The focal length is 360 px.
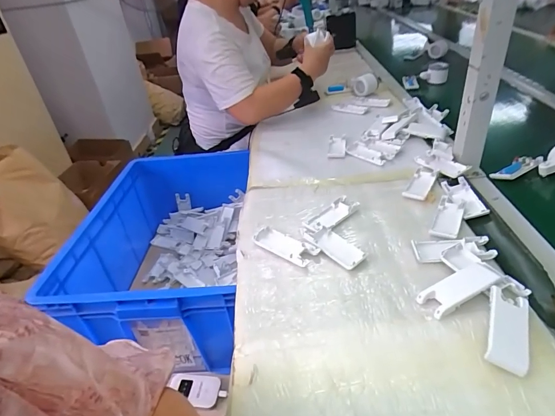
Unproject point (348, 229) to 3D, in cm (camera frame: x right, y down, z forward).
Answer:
(11.5, 3.5, 58.3)

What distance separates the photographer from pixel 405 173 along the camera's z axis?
0.701 m

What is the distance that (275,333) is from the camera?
43.5 cm

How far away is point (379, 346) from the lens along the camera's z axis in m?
0.406

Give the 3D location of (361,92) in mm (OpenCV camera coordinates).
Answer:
(252, -349, 1082)

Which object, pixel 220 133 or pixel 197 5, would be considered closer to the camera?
pixel 197 5

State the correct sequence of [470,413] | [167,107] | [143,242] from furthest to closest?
1. [167,107]
2. [143,242]
3. [470,413]

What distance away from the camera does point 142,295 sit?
1.868ft

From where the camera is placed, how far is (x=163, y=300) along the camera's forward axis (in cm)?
57.8

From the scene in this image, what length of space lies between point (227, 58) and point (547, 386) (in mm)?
862

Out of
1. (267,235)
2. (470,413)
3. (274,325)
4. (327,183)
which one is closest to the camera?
(470,413)

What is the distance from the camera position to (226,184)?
1009 mm

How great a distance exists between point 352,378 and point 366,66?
4.686 feet

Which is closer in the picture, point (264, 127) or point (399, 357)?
point (399, 357)

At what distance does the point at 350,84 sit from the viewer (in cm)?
111.4

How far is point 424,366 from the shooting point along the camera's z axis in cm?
38.0

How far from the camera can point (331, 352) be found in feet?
1.330

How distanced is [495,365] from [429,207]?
0.294m

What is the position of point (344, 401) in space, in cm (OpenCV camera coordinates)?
(6.7, 19.4, 35.9)

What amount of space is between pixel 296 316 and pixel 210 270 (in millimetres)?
428

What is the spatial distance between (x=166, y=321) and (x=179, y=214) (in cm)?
50.7

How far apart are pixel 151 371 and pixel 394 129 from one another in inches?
28.48
